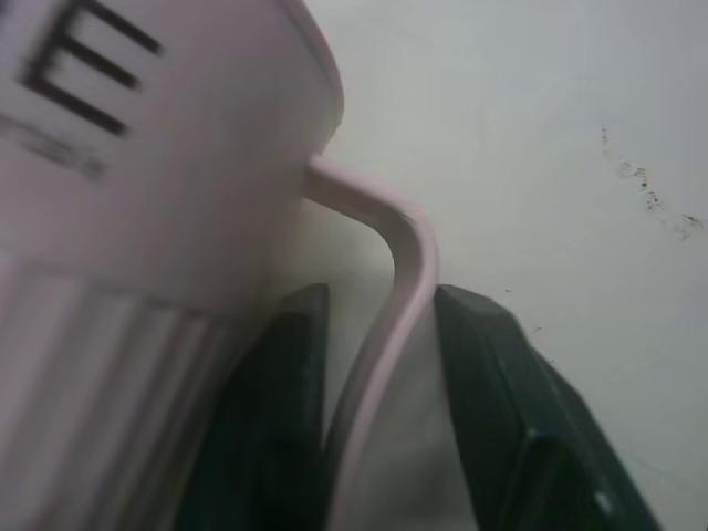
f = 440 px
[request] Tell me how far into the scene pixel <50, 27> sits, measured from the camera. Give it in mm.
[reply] 51
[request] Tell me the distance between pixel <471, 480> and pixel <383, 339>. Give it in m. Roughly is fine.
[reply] 0.03
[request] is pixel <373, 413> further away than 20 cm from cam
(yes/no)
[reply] no
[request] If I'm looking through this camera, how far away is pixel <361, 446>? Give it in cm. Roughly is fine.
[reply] 7
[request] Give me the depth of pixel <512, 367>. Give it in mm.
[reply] 65
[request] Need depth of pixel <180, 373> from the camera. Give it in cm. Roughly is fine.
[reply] 6
